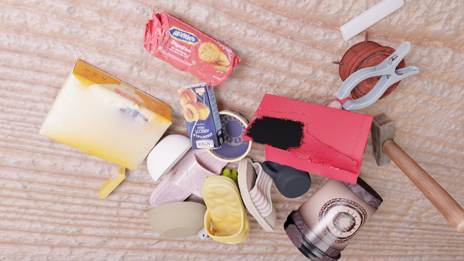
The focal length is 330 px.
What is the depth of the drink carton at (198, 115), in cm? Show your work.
Edge pixels: (194, 84), (209, 149)
Real size parallel to the image plane ≈ 13.3 cm
Apparent size = √((209 − 194)² + (149 − 84)²) = 67 px
Depth = focal length × real size / apparent size = 330 × 13.3 / 67 = 65.5 cm
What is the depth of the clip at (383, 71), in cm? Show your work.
Edge pixels: (336, 94), (410, 49)
Real size parallel to the image plane ≈ 17.5 cm
Apparent size = √((410 − 336)² + (94 − 49)²) = 87 px
Depth = focal length × real size / apparent size = 330 × 17.5 / 87 = 66.4 cm
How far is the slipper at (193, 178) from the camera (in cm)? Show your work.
Edge pixels: (204, 150), (154, 207)
Real size parallel to the image plane ≈ 17.7 cm
Apparent size = √((204 − 154)² + (207 − 150)²) = 76 px
Depth = focal length × real size / apparent size = 330 × 17.7 / 76 = 76.9 cm
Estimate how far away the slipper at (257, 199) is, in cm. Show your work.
Edge pixels: (258, 162), (267, 231)
Real size parallel to the image plane ≈ 17.6 cm
Apparent size = √((267 − 258)² + (231 − 162)²) = 70 px
Depth = focal length × real size / apparent size = 330 × 17.6 / 70 = 83.0 cm
